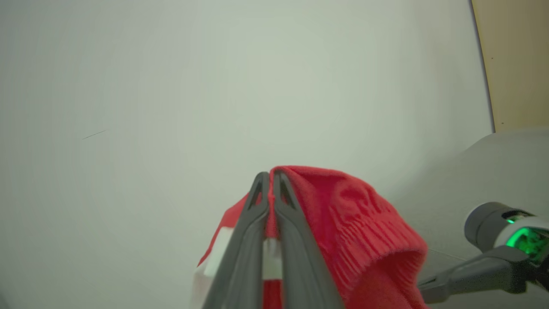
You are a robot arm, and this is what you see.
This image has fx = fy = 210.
The point at (170, 95) lies at roughly 62.3 centimeters from the camera.
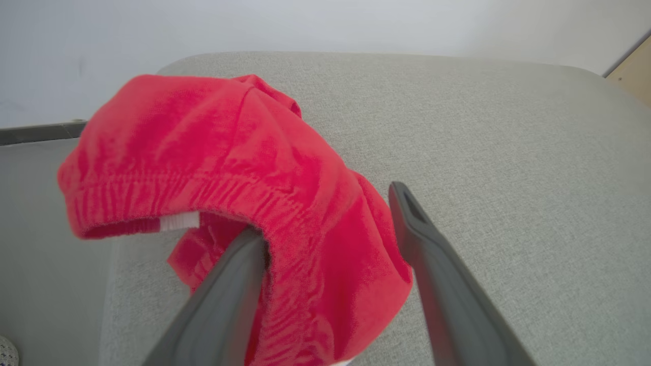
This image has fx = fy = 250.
The point at (554, 219) lies at roughly 25.0 centimeters from the camera.
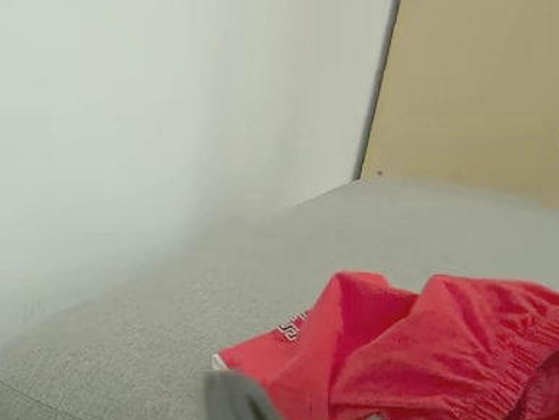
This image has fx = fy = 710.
The point at (269, 317) lies at roughly 59.0 centimeters from the camera.
